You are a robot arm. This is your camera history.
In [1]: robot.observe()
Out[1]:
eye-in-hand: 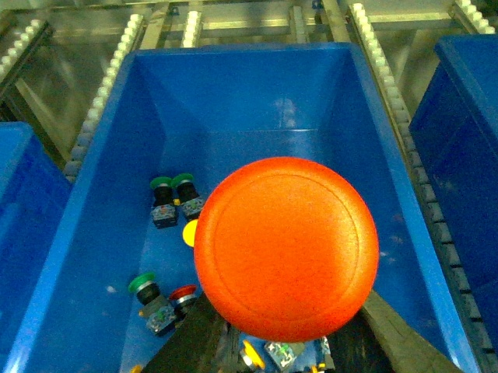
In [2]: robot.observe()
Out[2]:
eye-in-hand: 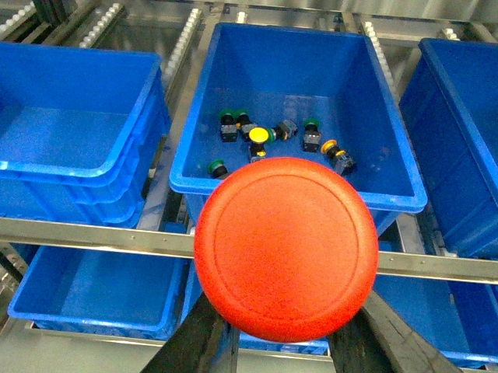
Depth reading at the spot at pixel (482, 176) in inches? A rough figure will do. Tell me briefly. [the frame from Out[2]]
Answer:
17 inches.
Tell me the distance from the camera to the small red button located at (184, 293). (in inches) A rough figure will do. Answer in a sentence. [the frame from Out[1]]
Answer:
That's 15 inches.
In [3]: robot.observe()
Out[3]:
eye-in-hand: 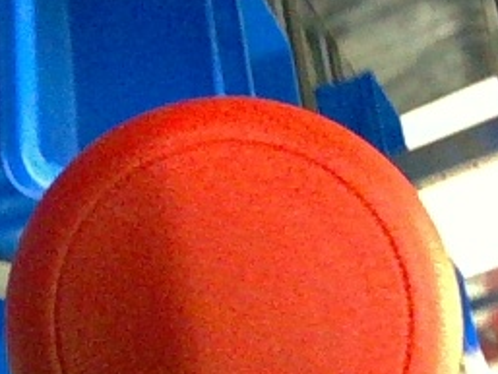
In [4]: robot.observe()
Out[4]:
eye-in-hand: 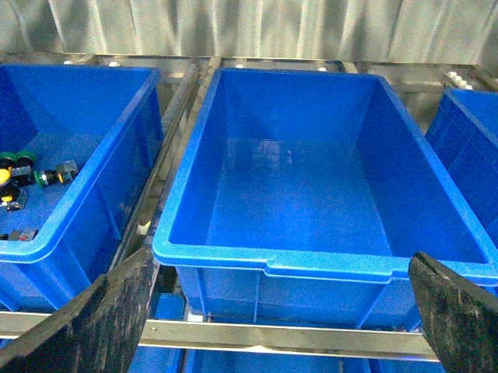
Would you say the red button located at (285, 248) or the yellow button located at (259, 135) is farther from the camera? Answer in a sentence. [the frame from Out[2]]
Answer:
It would be the yellow button.
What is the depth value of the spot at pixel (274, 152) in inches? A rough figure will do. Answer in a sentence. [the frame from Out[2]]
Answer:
Its depth is about 27 inches.
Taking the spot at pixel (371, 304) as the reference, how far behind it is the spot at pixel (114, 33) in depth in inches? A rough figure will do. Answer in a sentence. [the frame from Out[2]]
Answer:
Depth difference is 40 inches.
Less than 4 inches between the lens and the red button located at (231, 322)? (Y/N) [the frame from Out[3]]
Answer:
Y.
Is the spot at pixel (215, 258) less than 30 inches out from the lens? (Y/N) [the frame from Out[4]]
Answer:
Y.
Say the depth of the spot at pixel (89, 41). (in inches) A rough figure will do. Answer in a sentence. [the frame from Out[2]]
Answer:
The depth is 37 inches.
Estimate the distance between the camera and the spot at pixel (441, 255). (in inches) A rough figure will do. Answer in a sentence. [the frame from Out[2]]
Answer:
The camera is 20 inches from the spot at pixel (441, 255).
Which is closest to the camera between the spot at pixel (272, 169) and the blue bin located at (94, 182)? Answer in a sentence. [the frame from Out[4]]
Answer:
That's the blue bin located at (94, 182).
